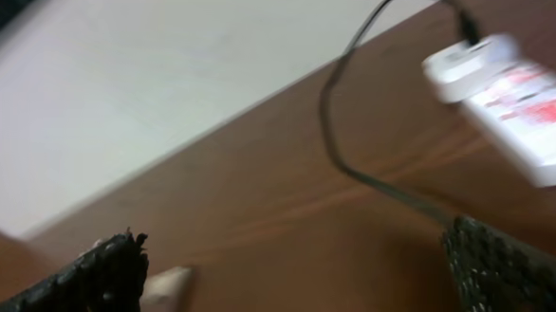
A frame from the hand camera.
Input: Along the gripper's forward direction, how far do the fingertips have left to the white adapter at pixel <526, 104>? Answer in millimetres. Return JSON.
Output: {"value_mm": 166}
Input: what's the side-to-side gap from the fingers to the white adapter at pixel <526, 104>
Answer in millimetres. Return JSON. Use signs: + is right.
Output: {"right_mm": 195}
